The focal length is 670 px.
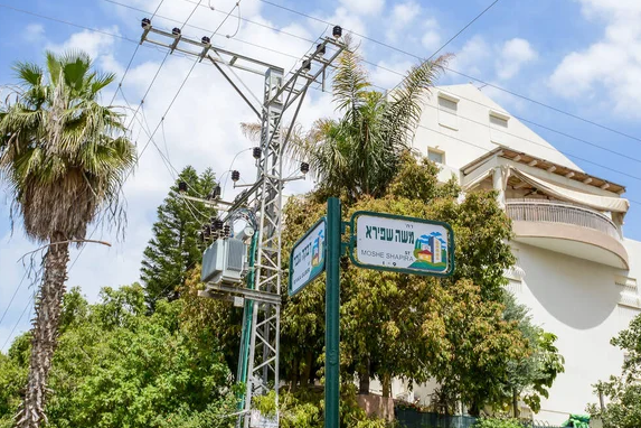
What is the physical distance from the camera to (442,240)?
17.3 ft

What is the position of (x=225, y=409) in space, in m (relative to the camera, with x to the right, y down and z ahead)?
(-2.10, 4.31, 14.80)

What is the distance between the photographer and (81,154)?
14.1 metres

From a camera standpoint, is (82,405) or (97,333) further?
(97,333)

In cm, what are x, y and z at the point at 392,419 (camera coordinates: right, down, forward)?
(180, 516, 1687)

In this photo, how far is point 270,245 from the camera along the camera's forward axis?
16.4 meters

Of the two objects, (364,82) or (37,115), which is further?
(364,82)

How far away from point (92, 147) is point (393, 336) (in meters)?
7.73

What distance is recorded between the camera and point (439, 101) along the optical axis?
2768cm

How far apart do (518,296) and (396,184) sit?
800cm

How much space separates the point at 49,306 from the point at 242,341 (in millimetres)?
4126

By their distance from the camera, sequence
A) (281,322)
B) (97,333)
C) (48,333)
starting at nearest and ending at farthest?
1. (48,333)
2. (281,322)
3. (97,333)

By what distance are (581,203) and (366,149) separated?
11.9m

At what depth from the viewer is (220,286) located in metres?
15.3

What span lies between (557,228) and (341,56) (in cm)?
1060

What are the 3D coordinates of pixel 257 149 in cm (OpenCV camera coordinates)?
(-154, -158, 1645)

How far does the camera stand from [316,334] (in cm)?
1671

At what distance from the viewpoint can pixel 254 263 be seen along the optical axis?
1555cm

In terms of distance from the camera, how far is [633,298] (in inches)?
1061

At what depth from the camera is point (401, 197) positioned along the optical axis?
56.5ft

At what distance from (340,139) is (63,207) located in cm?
797

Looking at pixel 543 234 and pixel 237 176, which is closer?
pixel 237 176

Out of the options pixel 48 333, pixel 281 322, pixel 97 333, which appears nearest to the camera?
pixel 48 333
